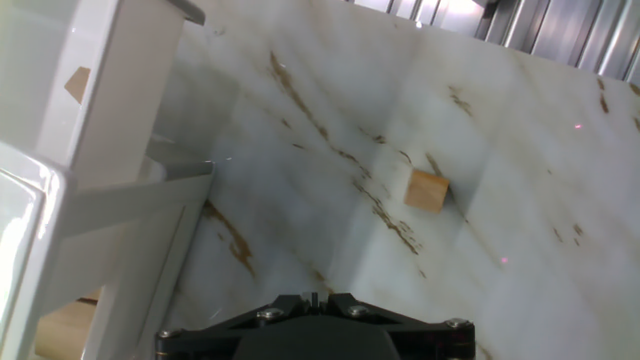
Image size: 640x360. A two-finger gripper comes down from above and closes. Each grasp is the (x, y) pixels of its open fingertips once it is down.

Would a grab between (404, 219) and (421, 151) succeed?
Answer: Yes

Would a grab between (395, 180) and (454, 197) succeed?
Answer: Yes

